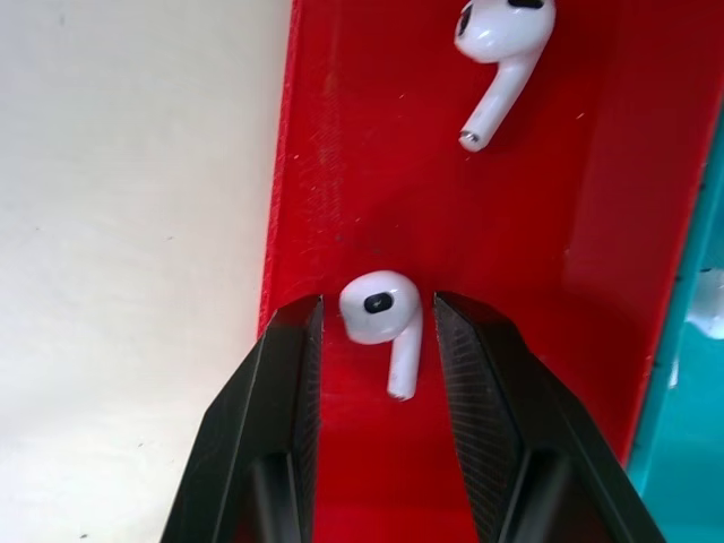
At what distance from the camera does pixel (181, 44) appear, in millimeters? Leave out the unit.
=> 101
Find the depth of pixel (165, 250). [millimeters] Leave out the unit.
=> 110
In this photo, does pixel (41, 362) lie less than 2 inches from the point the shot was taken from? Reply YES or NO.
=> NO.
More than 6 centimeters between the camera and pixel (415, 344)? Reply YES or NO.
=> YES.
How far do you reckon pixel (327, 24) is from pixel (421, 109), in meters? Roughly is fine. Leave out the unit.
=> 0.03
